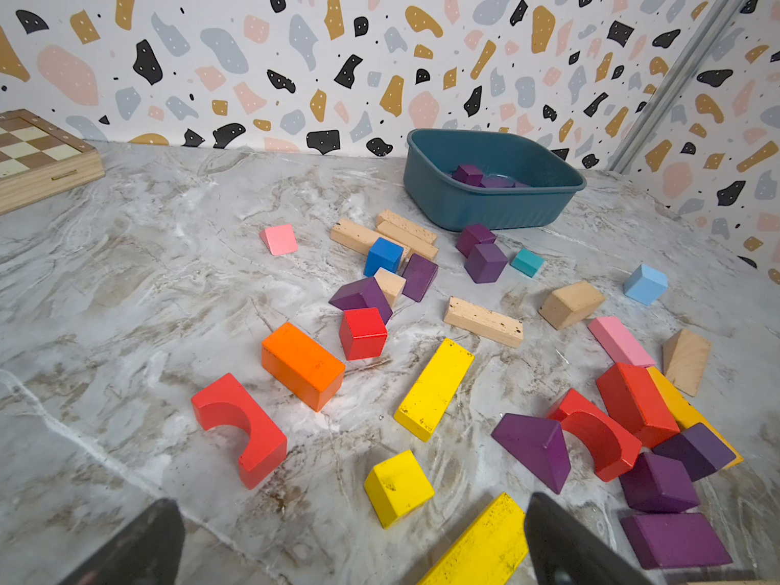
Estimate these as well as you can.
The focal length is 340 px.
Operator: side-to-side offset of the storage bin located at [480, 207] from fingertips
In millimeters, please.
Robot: Right by 156 millimeters.
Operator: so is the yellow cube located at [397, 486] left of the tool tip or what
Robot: No.
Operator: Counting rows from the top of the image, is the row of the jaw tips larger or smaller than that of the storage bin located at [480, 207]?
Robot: Larger.
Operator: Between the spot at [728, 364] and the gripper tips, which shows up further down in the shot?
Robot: The gripper tips.
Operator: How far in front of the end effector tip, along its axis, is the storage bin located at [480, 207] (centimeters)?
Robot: Roughly 37.4 centimeters.
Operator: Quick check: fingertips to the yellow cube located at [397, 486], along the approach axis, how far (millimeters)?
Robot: Roughly 72 millimeters.
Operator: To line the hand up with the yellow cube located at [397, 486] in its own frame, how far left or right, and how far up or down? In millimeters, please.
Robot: Right by 24 millimeters, then down by 82 millimeters.
